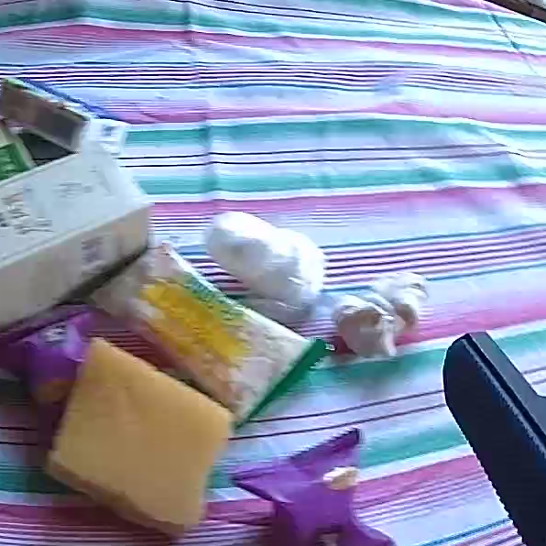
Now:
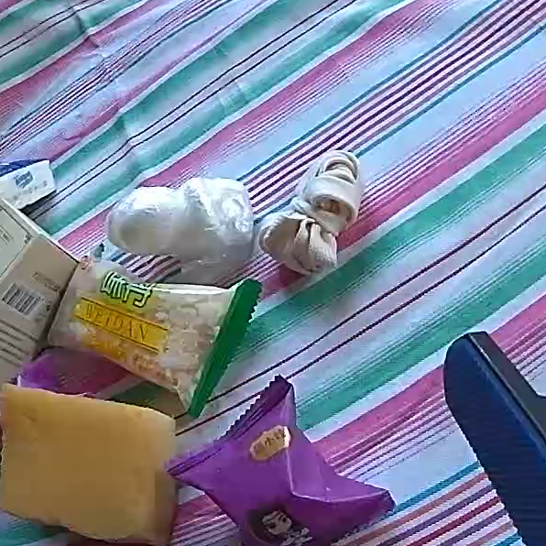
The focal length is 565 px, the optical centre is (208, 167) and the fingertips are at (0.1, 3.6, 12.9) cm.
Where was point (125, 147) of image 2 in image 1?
[206, 158]
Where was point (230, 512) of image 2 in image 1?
[286, 523]
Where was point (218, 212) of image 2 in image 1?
[308, 272]
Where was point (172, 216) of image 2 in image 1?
[278, 258]
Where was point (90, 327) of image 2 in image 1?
[159, 312]
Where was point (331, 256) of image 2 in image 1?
[389, 351]
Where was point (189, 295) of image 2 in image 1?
[272, 329]
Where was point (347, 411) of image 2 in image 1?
[365, 471]
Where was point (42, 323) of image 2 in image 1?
[87, 278]
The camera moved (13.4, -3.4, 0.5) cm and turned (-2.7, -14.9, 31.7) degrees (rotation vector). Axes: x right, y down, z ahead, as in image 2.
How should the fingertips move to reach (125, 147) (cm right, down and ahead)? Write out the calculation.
Match in image 1: (206, 158)
Lens distortion: small
Without the rotation = (206, 158) rotated by (2.7, 14.9, -31.7) degrees = (337, 94)
Parallax in x = 337 - 125 = 212 px
Pixels from centre = 337 - 208 = 129 px
Depth = (focal length * move right - pixels from centre * move ahead) / parallax = (565 * 13.4 - 129 * 0.5) / 212 = (7571 - 64.5) / 212 = 7506.5 / 212 = 35.4 cm
Right of the camera = (x - centre x) * depth / focal length = (125 - 208) * 35.4 / 565 = -5.2 cm
Down from the camera = (y - centre y) * depth / focal length = (147 - 167) * 35.4 / 565 = -1.3 cm
From the fingertips = (right, down, depth) - fingertips = (-5.2, -1.3, 35.4) - (0.1, 3.6, 12.9) = (-5.3, -4.9, 22.5) cm
Is that point where the fingertips would close? no
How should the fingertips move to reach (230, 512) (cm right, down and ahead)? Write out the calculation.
Match in image 1: (286, 523)
Lens distortion: too large to triangulate
Depth by eye: about 15.8 cm
Right of the camera: about 0.7 cm
Down from the camera: about 11.2 cm
From the fingertips = (right, down, depth) - fingertips = (0.7, 11.2, 15.8) - (0.1, 3.6, 12.9) = (0.6, 7.6, 2.9) cm
Is that point where the fingertips would close? no
